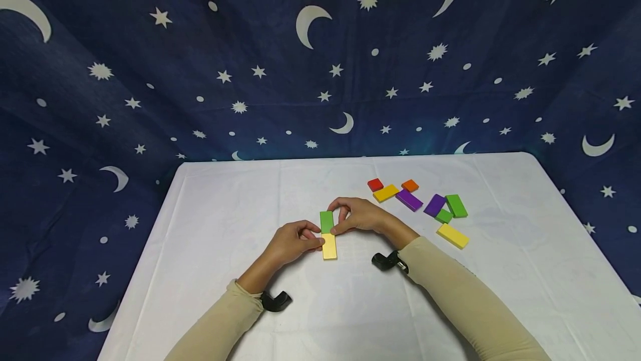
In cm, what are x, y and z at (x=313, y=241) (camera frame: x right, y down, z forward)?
(-1.2, 14.0, 48.7)

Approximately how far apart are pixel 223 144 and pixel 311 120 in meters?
0.25

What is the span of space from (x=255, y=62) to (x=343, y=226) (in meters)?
0.40

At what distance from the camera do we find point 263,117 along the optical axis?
552mm

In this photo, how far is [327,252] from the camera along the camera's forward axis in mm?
499

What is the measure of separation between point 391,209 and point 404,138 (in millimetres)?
214

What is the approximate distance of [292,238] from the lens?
0.47 meters

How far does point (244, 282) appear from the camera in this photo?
1.344 feet

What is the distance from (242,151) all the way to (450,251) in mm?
582

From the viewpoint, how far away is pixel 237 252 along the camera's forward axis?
522mm

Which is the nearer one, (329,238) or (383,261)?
(383,261)

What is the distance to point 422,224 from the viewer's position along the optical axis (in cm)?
54.6

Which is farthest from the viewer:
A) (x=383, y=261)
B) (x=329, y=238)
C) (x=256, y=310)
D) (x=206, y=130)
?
(x=206, y=130)

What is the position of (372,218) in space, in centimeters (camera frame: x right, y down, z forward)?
(10.8, 8.3, 46.3)

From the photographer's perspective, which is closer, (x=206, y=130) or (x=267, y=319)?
(x=267, y=319)

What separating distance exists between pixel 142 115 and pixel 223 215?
0.31 m

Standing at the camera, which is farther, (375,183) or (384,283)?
(375,183)

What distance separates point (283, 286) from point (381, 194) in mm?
323

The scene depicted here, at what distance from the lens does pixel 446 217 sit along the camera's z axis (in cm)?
54.3

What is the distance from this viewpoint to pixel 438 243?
0.52 metres

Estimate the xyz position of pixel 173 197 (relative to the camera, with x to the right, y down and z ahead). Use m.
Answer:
(-0.385, 0.048, 0.622)

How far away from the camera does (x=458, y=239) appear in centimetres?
51.7

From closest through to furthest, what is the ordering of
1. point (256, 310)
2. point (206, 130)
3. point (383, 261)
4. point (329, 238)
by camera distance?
point (256, 310) < point (383, 261) < point (329, 238) < point (206, 130)
